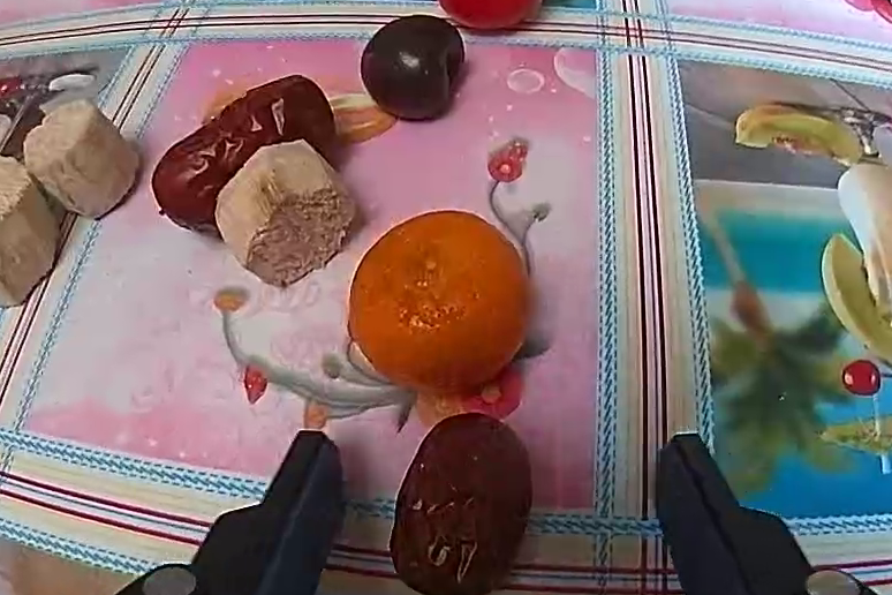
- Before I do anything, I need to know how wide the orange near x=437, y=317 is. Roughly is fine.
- 3 cm
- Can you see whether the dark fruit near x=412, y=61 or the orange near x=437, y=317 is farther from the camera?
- The dark fruit
